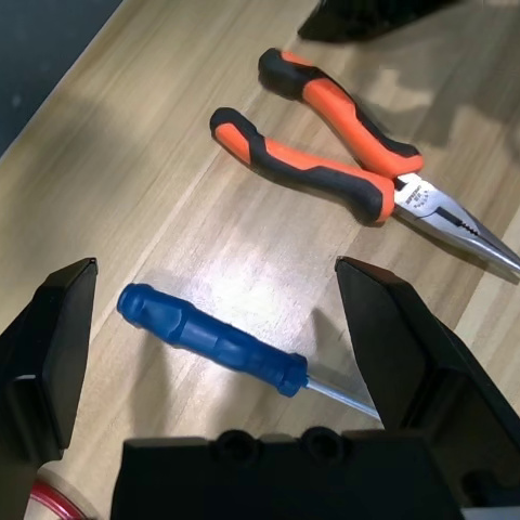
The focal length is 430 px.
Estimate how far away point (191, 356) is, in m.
0.20
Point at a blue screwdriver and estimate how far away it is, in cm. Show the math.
Pixel: (212, 337)
Opposite edges: (241, 372), (257, 338)
Span in the image = sqrt((257 - 241)^2 + (372 - 338)^2) = 38 px
Real span: about 1.6 cm
Distance from the camera = focal length * real span / span in the image = 430 * 1.6 / 38 = 18.1 cm
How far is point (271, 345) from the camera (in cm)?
19.0
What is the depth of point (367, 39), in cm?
22.4
